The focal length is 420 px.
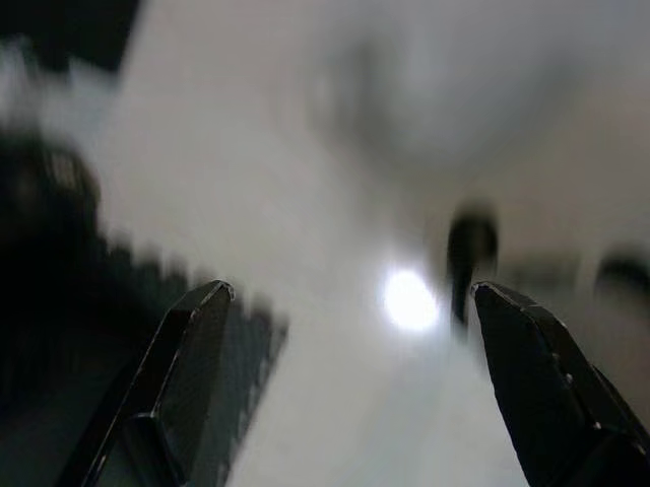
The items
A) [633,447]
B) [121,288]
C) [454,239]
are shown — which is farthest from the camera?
[121,288]

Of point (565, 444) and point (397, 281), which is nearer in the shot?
point (565, 444)

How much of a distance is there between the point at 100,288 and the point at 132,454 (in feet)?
2.621

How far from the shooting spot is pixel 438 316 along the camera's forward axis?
0.609m

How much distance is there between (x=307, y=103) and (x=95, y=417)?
62.2cm

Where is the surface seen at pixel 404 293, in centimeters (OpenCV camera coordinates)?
(11.5, 7.8, 62.0)

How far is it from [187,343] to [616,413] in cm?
7.7

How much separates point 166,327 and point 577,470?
0.080 meters

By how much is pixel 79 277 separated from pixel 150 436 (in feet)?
2.689

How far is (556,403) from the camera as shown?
76 mm

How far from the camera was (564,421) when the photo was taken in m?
0.073

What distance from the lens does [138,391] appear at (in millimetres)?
71

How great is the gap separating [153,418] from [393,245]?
56.6cm

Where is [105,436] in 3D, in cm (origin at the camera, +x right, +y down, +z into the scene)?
(-3.5, 3.1, 6.6)

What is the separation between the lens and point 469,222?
23.44 inches

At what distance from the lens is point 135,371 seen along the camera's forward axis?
0.075m

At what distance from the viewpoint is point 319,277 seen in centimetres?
65.3

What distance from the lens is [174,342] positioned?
80 millimetres

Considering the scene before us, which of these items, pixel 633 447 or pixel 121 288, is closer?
pixel 633 447

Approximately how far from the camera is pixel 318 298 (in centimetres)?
65.6

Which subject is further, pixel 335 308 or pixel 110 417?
pixel 335 308

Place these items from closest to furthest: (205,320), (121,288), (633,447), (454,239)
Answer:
(633,447) → (205,320) → (454,239) → (121,288)

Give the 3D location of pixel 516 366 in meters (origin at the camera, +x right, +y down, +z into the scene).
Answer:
(0.041, 0.027, 0.090)
